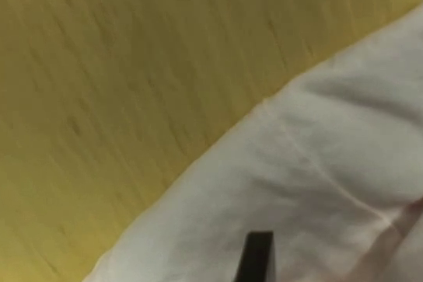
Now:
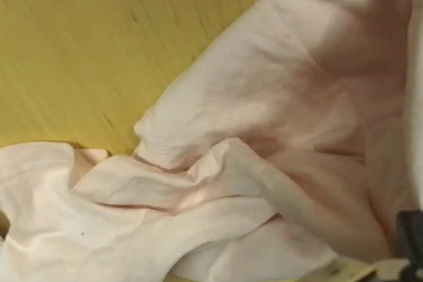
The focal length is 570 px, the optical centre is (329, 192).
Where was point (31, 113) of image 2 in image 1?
out of view
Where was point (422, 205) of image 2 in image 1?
moved
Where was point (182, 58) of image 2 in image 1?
[150, 185]
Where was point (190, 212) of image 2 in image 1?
out of view
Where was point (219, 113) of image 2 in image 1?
[199, 271]
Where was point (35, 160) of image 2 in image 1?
out of view
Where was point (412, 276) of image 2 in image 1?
on the gripper
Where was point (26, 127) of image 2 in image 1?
out of view
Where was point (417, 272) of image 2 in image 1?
on the gripper
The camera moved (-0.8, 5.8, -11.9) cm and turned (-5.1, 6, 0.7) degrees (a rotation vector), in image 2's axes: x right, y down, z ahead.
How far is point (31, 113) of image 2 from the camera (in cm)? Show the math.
Match in image 1: out of view, so can't triangulate
Depth by eye ≈ 34.8 cm
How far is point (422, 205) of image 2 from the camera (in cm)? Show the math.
Match in image 1: it moved, so can't triangulate
Depth by eye ≈ 17.7 cm
